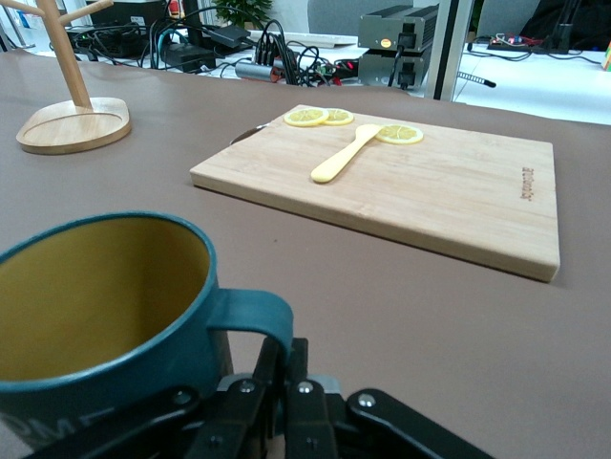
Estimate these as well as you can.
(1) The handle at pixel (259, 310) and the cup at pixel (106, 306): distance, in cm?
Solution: 8.3 centimeters
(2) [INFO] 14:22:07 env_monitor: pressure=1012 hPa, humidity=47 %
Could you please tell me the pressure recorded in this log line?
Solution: 1012 hPa
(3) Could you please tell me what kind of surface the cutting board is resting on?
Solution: A brown tabletop
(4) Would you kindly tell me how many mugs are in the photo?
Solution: There is one mug in the photo.
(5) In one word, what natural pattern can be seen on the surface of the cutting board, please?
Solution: Woodgrain
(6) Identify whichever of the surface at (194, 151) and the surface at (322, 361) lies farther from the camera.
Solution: the surface at (194, 151)
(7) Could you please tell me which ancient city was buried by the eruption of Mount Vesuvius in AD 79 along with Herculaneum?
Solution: Pompeii
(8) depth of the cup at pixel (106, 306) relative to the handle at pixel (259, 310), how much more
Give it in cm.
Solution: 3.7 centimeters
